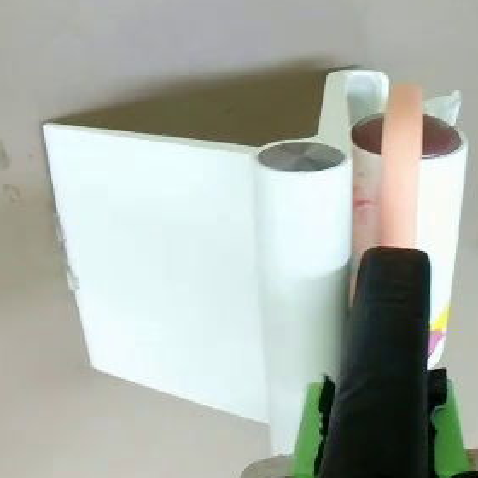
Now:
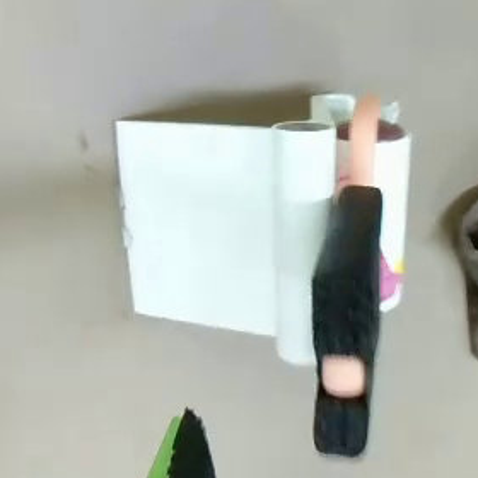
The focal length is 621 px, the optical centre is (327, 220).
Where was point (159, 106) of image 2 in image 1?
[104, 100]
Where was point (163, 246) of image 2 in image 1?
[117, 296]
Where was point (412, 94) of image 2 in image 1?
[467, 65]
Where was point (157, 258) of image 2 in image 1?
[113, 310]
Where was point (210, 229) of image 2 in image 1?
[176, 282]
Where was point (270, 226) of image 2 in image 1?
[257, 288]
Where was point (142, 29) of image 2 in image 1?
out of view
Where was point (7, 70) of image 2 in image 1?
out of view
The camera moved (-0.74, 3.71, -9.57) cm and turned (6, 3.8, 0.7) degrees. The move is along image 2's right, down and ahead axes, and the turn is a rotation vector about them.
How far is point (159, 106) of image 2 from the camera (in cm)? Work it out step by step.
In image 1: (104, 100)
Lens distortion: too large to triangulate
Depth by eye ≈ 30.0 cm
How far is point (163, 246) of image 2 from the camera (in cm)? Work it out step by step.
In image 1: (117, 296)
Lens distortion: too large to triangulate
Depth by eye ≈ 29.9 cm
